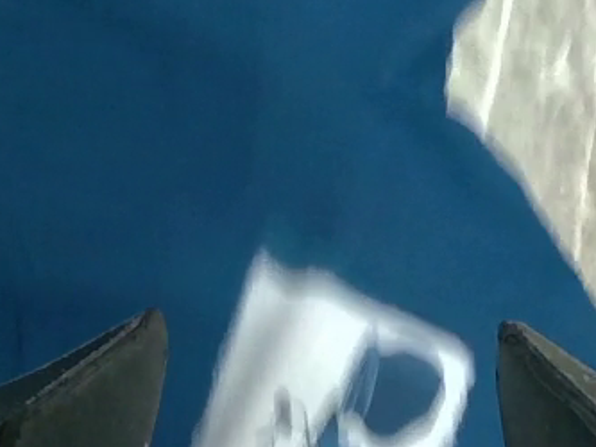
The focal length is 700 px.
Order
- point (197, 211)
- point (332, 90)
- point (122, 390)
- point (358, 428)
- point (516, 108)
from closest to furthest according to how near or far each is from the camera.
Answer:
point (122, 390) < point (197, 211) < point (332, 90) < point (358, 428) < point (516, 108)

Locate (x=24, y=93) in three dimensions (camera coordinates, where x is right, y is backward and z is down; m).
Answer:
(-0.095, -0.255, -0.045)

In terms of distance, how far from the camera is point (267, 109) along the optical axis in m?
0.31

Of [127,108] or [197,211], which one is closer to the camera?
[127,108]

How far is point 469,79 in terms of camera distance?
0.39 m

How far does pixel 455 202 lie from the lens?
38.6 centimetres

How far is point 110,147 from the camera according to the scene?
0.27 meters

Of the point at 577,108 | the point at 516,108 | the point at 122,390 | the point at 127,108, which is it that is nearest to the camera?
the point at 122,390

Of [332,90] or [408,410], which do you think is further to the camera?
[408,410]

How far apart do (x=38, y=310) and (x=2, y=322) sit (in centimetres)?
1.3

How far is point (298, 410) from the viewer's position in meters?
0.34

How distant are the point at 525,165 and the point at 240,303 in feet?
0.68

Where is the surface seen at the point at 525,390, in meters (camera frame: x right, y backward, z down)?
(0.040, -0.119, 0.029)

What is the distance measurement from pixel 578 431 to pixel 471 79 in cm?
32.2

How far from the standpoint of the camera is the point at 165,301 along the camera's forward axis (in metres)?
0.29

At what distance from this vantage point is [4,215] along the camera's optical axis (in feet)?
0.84

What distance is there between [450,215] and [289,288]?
110 millimetres

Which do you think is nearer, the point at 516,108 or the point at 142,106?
the point at 142,106

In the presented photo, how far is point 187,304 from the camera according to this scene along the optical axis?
300 millimetres

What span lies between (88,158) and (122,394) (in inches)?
6.40

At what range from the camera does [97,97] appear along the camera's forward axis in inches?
10.60

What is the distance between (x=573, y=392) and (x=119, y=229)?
0.21 m

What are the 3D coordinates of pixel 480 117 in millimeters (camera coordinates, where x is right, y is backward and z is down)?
(104, -393, -60)
